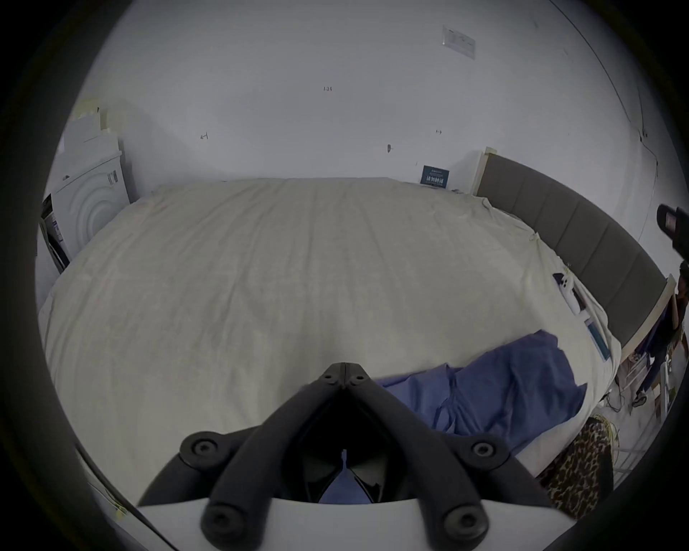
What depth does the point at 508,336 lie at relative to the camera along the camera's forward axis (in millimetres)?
279

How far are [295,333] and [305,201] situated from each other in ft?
1.552

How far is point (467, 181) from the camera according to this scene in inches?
40.81

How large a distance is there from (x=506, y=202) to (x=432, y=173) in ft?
1.471

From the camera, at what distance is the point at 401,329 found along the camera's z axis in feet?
0.936

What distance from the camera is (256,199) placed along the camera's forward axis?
2.008 ft

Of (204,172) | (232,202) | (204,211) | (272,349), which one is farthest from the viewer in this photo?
(204,172)

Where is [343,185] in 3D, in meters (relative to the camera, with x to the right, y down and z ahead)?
(-0.006, -0.384, 0.805)

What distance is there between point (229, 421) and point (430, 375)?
0.242 meters

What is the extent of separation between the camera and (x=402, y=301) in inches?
12.91

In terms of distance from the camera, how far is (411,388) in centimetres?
21.1

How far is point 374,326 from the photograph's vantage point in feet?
0.937

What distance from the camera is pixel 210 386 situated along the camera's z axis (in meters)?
0.185

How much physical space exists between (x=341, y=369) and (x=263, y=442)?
2.35 inches

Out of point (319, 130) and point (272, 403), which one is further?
point (319, 130)

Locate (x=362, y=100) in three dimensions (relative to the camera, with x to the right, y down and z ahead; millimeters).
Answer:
(86, -844, 734)

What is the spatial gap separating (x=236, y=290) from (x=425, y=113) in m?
1.157

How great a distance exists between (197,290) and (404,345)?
347 mm

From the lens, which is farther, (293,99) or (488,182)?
(488,182)

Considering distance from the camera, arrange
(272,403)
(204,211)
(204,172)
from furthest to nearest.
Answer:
(204,172) > (204,211) > (272,403)

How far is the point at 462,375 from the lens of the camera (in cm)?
21.8

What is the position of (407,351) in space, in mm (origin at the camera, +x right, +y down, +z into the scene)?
(86, 103, 259)

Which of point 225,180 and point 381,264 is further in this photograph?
point 225,180
